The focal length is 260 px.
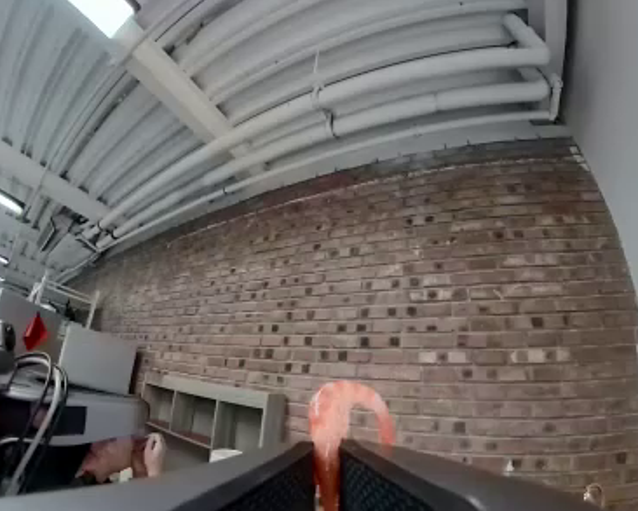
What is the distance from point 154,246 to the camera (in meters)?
2.291

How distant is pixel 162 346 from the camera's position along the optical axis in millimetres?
1534

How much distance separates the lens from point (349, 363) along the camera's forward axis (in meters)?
0.947

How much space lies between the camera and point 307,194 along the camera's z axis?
1.572 m

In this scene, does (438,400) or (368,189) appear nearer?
(438,400)

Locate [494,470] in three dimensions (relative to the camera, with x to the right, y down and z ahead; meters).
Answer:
(0.553, 0.633, 0.548)

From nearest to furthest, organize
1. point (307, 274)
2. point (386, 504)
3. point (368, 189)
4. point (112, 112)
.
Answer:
1. point (386, 504)
2. point (307, 274)
3. point (368, 189)
4. point (112, 112)

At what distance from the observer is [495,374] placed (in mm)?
704

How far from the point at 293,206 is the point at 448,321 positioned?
42.03 inches

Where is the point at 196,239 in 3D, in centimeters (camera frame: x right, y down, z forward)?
(-92.7, -14.2, 193.2)

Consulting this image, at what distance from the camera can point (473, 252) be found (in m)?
0.959

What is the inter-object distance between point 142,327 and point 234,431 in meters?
1.306

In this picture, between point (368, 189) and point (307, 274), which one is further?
point (368, 189)

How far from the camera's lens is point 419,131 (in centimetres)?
123.6

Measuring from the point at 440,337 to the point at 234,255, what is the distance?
49.04 inches

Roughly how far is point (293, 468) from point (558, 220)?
1.266 metres

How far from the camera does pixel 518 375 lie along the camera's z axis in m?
0.669
